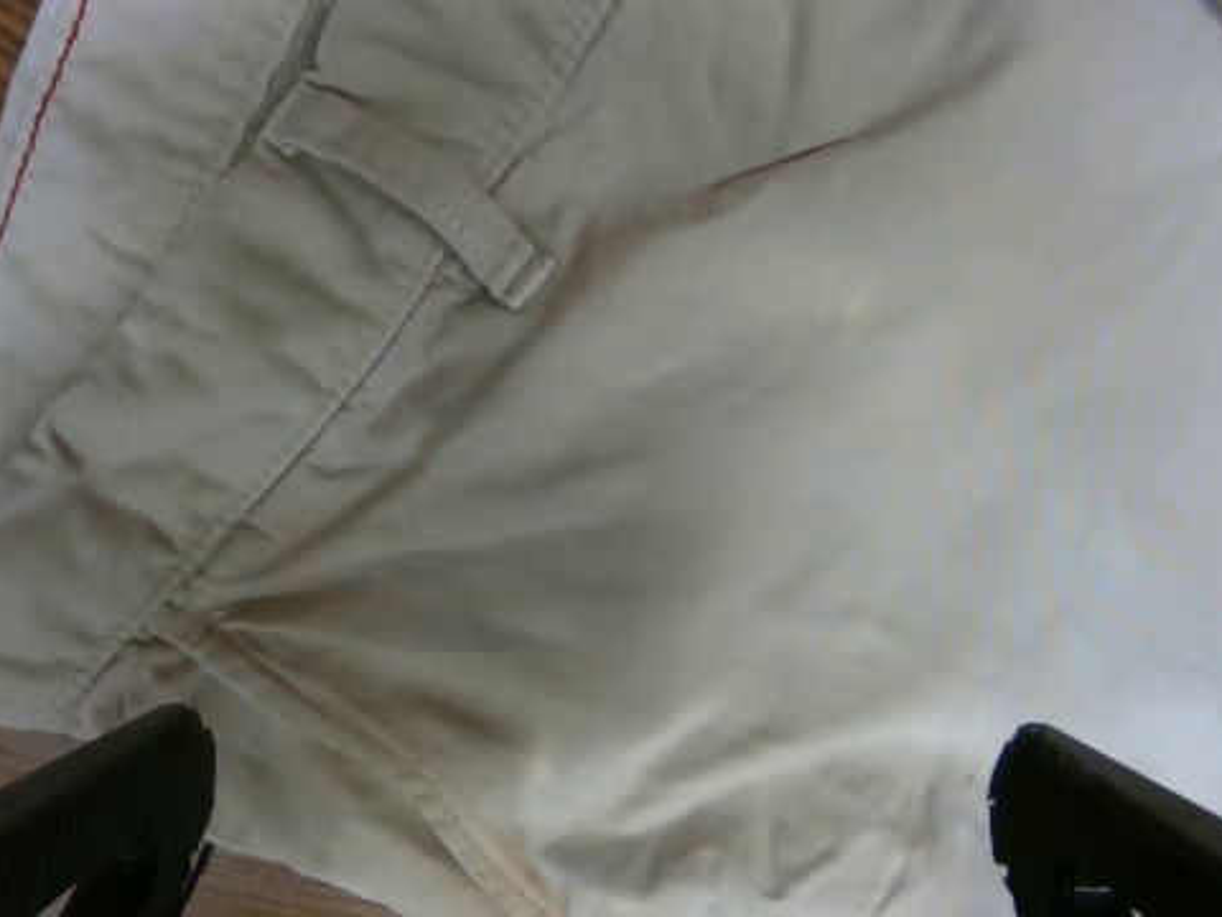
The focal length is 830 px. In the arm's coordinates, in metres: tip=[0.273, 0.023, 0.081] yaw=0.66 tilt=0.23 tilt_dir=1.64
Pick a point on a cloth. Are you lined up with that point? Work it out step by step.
Cloth: at (637, 406)
Where the gripper would land: (552, 504)
Gap right in the image ~ 0.019 m
Gap up in the image ~ 0.022 m
Image right, in the arm's axes = (cos(yaw), sin(yaw)) = (cos(0.66), sin(0.66)) = (0.790, 0.613)
Image up, in the arm's axes = (-sin(yaw), cos(yaw)) = (-0.613, 0.790)
Move = gap right * image right + gap up * image up = 0.019 * (0.790, 0.613) + 0.022 * (-0.613, 0.790) = (0.002, 0.029) m
Goal = tip + move = (0.273, 0.023) + (0.002, 0.029) = (0.275, 0.052) m
Distance to move = sqrt(0.002**2 + 0.029**2) = 0.029 m
Lined up (within 0.02 m)? 0.029 >= 0.02, so no
